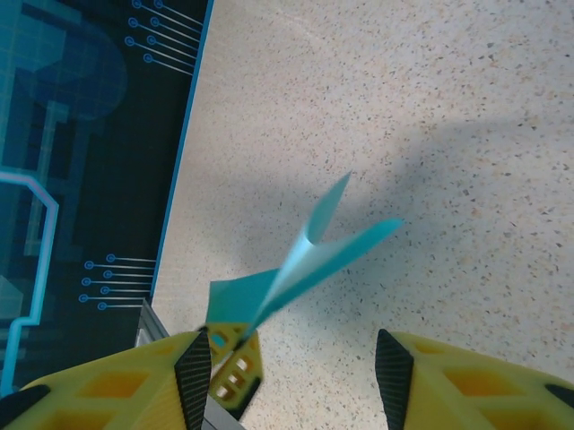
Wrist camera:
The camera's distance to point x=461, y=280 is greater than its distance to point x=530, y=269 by 3.2 centimetres.
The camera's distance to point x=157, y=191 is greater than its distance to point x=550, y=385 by 71.6 centimetres.
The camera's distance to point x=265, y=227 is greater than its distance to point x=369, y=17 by 10.1 centimetres.
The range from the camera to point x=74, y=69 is 65.4 centimetres.
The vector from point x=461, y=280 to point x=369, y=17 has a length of 26.6 centimetres.
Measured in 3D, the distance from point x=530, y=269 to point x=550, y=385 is 17.6 centimetres.
